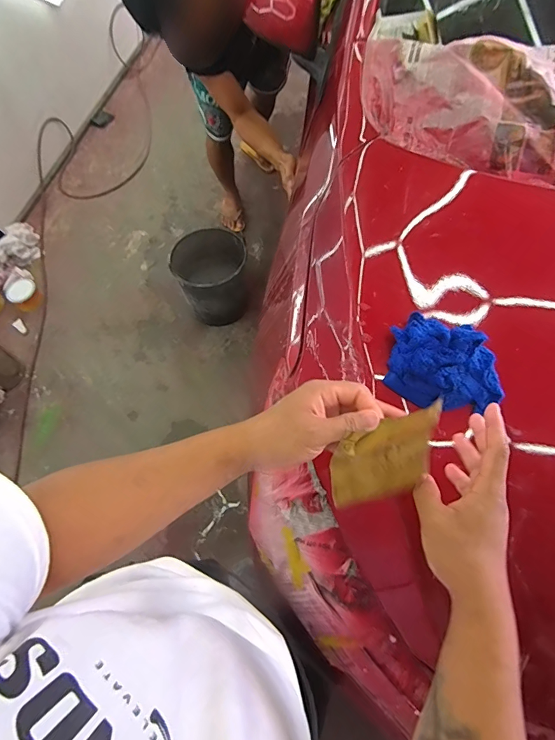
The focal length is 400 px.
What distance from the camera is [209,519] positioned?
135.7 centimetres

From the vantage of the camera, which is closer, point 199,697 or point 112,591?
point 199,697

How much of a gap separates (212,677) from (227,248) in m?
1.514

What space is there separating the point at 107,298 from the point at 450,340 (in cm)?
172.6

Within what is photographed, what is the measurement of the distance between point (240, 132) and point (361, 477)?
1216 millimetres

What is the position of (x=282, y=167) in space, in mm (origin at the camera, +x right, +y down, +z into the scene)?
(14, -593, 1177)

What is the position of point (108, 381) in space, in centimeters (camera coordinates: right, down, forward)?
(-70.9, 4.7, 169.0)

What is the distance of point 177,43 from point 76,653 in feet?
4.202

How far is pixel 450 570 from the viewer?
35.3 cm

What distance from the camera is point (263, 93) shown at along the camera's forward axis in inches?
68.02

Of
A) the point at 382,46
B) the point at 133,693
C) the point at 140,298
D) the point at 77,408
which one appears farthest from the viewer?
the point at 140,298

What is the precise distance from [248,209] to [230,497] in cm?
151.3

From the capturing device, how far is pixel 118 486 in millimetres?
367

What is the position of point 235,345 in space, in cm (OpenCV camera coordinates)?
(-18.2, -10.5, 172.9)

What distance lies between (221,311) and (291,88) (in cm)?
163.9

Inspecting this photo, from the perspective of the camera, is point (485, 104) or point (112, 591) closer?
point (112, 591)

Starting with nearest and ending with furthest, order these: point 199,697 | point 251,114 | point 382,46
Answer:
point 199,697 → point 382,46 → point 251,114

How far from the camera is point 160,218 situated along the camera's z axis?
6.829ft

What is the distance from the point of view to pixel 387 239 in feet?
2.041

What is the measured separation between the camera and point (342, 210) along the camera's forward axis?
2.128 ft

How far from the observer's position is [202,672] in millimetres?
331

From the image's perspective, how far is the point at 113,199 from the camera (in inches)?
83.85
